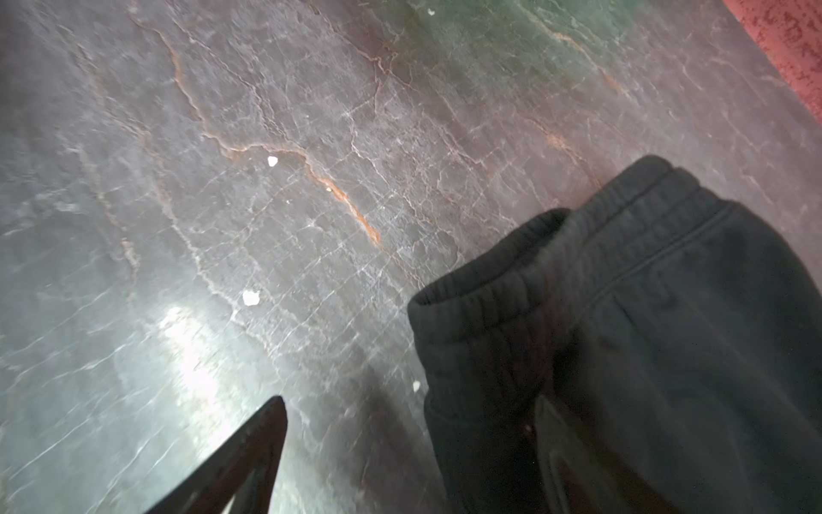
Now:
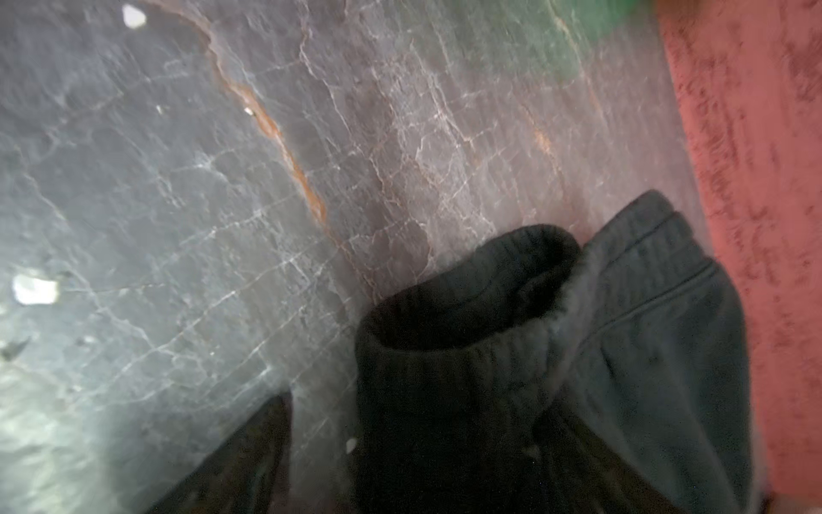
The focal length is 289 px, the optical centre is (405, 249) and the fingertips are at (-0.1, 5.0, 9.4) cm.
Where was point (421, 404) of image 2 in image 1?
[438, 335]
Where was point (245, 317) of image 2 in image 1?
[341, 305]
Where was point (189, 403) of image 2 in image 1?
[319, 353]
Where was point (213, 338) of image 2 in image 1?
[326, 318]
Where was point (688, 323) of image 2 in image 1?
[709, 263]
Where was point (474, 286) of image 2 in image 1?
[496, 268]
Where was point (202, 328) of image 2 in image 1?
[320, 312]
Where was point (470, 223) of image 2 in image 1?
[490, 223]
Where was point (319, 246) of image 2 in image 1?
[378, 258]
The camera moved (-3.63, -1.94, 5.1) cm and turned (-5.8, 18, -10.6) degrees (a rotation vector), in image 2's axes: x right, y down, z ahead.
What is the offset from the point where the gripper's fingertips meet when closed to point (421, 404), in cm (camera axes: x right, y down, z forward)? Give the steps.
Match in image 1: (438, 335)
Lens distortion: small
Corrected for the turn = (438, 335) rotated by (5.8, -18, 10.6) degrees = (333, 302)
Parallax in y = 302 - 404 = -102 px
Pixels from centre = 302 - 249 = 53 px
Depth = (focal length * move down - pixels from centre * move ahead) / parallax = (289 * (-1.94) - 53 * 5.1) / (-102) = (-560.66 - 270.3) / (-102) = -830.96 / (-102) = 8.1 cm
Right of the camera ≈ 0.4 cm
Down from the camera ≈ 4.1 cm
From the fingertips = (right, down, depth) - fingertips = (0.4, 4.1, 8.1) - (-0.1, 5.0, 9.4) = (0.5, -0.9, -1.3) cm
Between the fingers? maybe
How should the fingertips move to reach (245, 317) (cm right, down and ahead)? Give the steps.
Match in image 1: (341, 305)
Lens distortion: small
Corrected for the turn = (341, 305) rotated by (5.8, -18, 10.6) degrees = (229, 257)
Parallax in y = 257 - 317 = -60 px
Pixels from centre = 257 - 249 = 8 px
Depth = (focal length * move down - pixels from centre * move ahead) / parallax = (289 * (-1.94) - 8 * 5.1) / (-60) = (-560.66 - 40.8) / (-60) = -601.46 / (-60) = 10.0 cm
Right of the camera ≈ -5.6 cm
Down from the camera ≈ 2.2 cm
From the fingertips = (right, down, depth) - fingertips = (-5.6, 2.2, 10.0) - (-0.1, 5.0, 9.4) = (-5.5, -2.8, 0.6) cm
Between the fingers? no
